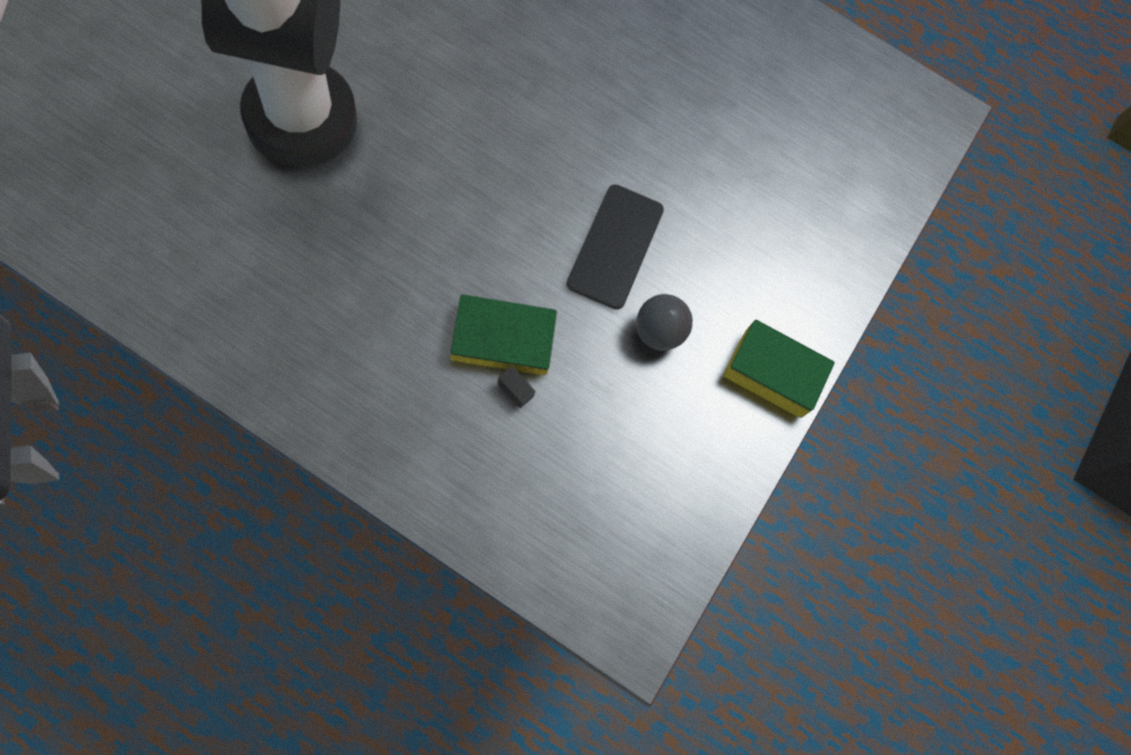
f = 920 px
How far apart, point to point, are the ball @ (x=664, y=322) and the spot at (x=890, y=652)? Roughly is fine.
About 116 centimetres.
Quick check: how far is the spot at (x=463, y=312) from the sponge @ (x=779, y=369)? Roughly is fine.
About 37 centimetres.
From this vantage point, how far off is the sponge @ (x=779, y=369)? Roughly is fine.
About 108 centimetres.
What's the depth to the block @ (x=516, y=386)? Roughly is fine.
About 104 centimetres.
camera to the ball @ (x=664, y=322) distance pls
Roughly is fine.
About 105 centimetres.
Is the gap between the camera and the spot at (x=819, y=354) smaller than 56 centimetres?
Nope.
